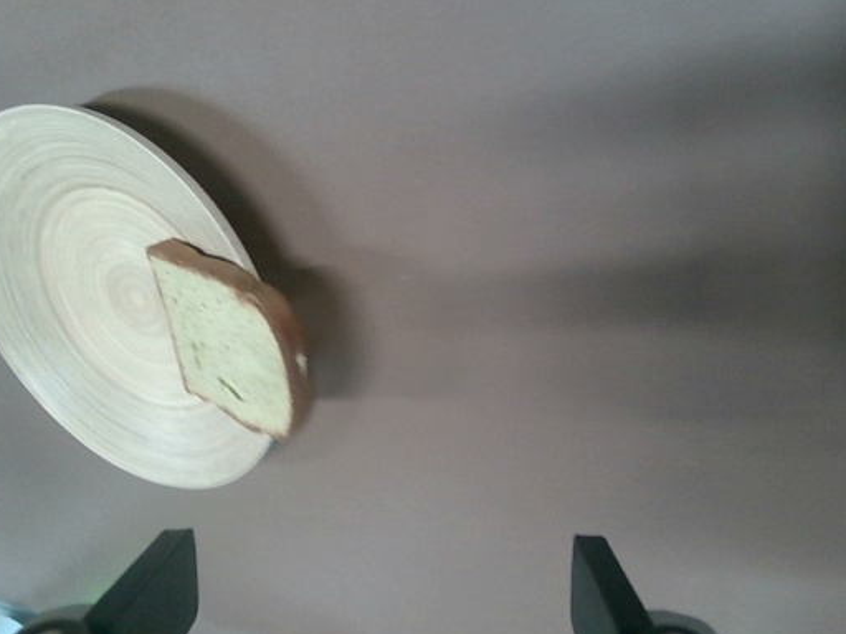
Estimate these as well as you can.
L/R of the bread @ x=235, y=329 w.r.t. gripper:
left
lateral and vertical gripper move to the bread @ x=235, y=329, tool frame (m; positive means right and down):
[-0.105, -0.026]
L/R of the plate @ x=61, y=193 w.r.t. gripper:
left
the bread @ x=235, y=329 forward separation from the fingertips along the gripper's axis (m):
0.226
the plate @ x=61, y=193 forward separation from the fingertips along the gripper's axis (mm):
308
